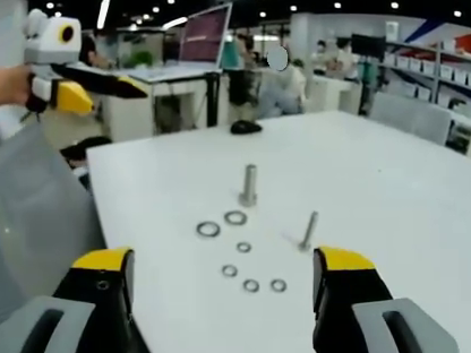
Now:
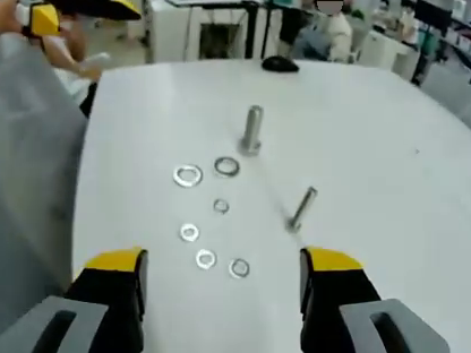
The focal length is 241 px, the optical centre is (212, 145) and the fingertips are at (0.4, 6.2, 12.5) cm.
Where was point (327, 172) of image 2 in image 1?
[316, 204]
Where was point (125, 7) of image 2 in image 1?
[131, 86]
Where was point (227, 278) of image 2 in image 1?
[269, 295]
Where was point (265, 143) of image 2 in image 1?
[260, 193]
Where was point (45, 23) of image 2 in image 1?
[76, 100]
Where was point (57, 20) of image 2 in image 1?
[88, 98]
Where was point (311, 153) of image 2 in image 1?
[299, 193]
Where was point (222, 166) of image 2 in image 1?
[232, 218]
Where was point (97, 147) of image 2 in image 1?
[115, 219]
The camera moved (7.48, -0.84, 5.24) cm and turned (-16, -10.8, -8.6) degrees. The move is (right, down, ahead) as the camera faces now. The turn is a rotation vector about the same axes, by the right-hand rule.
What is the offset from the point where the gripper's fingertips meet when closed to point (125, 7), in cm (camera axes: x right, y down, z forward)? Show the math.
In image 1: (131, 86)
Lens distortion: too large to triangulate
Depth: about 23.1 cm
Right of the camera: about -10.1 cm
Down from the camera: about -16.0 cm
From the fingertips = (right, down, depth) - fingertips = (-10.1, -16.0, 23.1) - (0.4, 6.2, 12.5) = (-10.5, -22.2, 10.6) cm
Is that point where the fingertips would close? no
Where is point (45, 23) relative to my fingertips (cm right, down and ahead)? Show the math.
In image 1: (76, 100)
Lens distortion: too large to triangulate
Depth: about 17.7 cm
Right of the camera: about -17.0 cm
Down from the camera: about -12.5 cm
From the fingertips = (right, down, depth) - fingertips = (-17.0, -12.5, 17.7) - (0.4, 6.2, 12.5) = (-17.4, -18.7, 5.2) cm
Is that point where the fingertips would close? no
